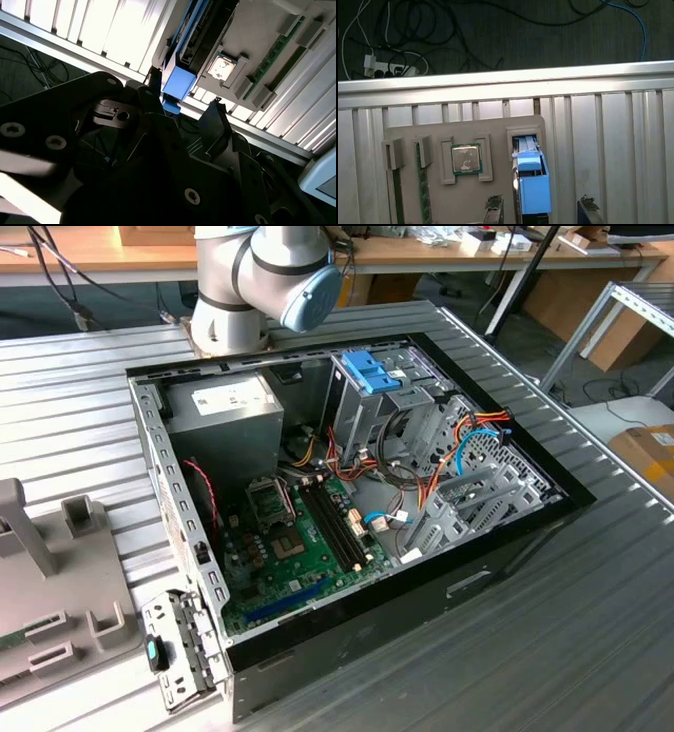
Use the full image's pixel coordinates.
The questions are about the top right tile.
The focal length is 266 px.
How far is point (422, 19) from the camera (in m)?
1.179
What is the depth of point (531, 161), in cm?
18.1
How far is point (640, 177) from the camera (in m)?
0.343
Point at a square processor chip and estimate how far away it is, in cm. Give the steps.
Pixel: (466, 159)
Edges: (465, 144), (467, 174)
Size in the image = sqrt((467 - 465)^2 + (174 - 144)^2) = 30 px
True size ≈ 3.7 cm
Depth = focal length * true size / size in the image = 266 * 3.7 / 30 = 32.8 cm
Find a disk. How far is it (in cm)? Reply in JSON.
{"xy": [534, 183], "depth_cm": 18.5}
